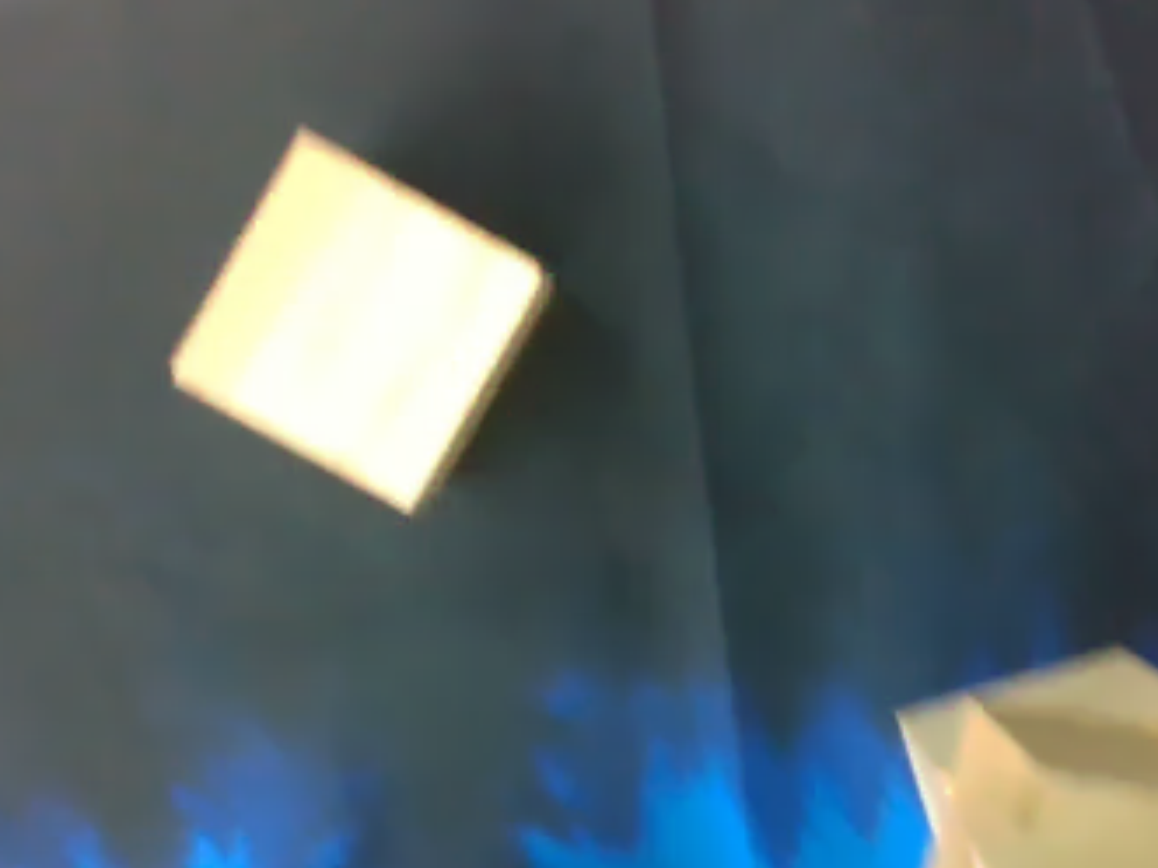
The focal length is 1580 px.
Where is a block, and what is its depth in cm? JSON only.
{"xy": [376, 299], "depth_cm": 34.1}
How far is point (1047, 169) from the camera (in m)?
0.395
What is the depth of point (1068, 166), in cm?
39.4
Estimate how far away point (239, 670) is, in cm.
41.0
